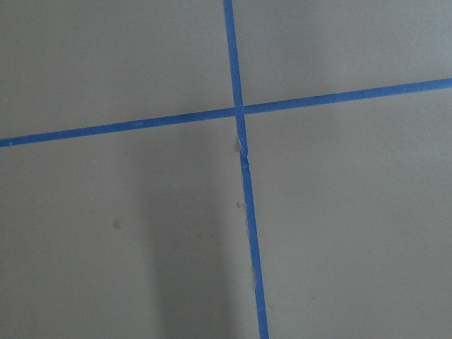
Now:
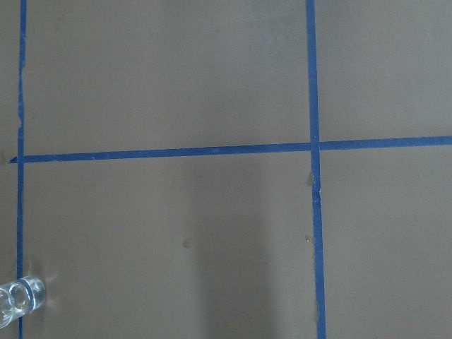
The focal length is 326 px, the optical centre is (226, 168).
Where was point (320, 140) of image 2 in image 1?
[244, 104]
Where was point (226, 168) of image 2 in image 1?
[151, 141]
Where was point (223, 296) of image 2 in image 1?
[159, 273]
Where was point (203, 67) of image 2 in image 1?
[119, 38]
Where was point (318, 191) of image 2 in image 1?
[246, 157]
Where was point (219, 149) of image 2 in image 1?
[142, 122]
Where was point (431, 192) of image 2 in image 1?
[355, 147]
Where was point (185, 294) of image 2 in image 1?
[120, 277]
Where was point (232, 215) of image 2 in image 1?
[162, 189]
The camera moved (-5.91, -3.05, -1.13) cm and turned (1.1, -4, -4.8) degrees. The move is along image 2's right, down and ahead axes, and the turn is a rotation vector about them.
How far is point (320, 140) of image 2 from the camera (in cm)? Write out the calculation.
Match in image 1: (244, 104)
Lens distortion: small
With the camera's turn undone = (244, 104) rotated by (-1.1, 4, 4.8) degrees = (272, 113)
Parallax in x = 272 − 320 = -48 px
Pixels from centre = 272 − 226 = 46 px
Depth = (focal length × move right − pixels from centre × move ahead) / parallax = (326 × (-5.91) − 46 × (-1.13)) / (-48) = (-1926.66 − (-51.98)) / (-48) = -1874.68 / (-48) = 39.1 cm
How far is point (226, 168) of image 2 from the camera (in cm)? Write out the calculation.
Match in image 1: (151, 141)
Lens distortion: small
With the camera's turn undone = (151, 141) rotated by (-1.1, 4, 4.8) degrees = (177, 142)
Parallax in x = 177 − 226 = -49 px
Pixels from centre = 177 − 226 = -49 px
Depth = (focal length × move right − pixels from centre × move ahead) / parallax = (326 × (-5.91) − (-49) × (-1.13)) / (-49) = (-1926.66 − 55.37) / (-49) = -1982.03 / (-49) = 40.4 cm
